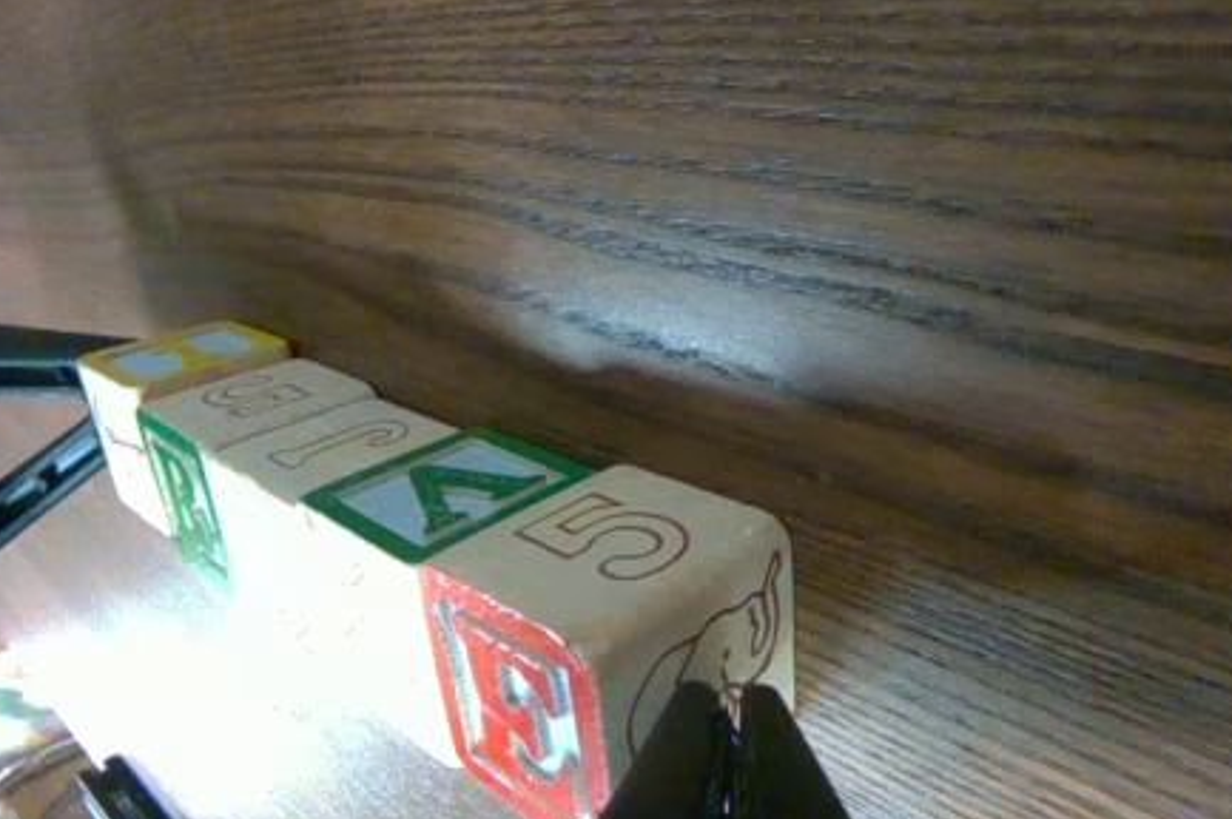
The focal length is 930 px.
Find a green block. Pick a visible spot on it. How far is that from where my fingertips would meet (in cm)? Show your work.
Where the fingertips would meet: at (718, 728), depth ≈ 9.5 cm
Green block: at (174, 459), depth ≈ 15.2 cm
Ahead = object depth - fingertip depth = 15.2 - 9.5 = 5.7 cm
Right of the fingertips ≈ -9.0 cm
Down from the fingertips ≈ -2.3 cm
Distance = √(ahead² + right² + down²) = √(5.7² + (-9.0)² + (-2.3)²) = 10.9 cm
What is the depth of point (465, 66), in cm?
11.9
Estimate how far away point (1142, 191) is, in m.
0.069
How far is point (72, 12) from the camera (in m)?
0.208
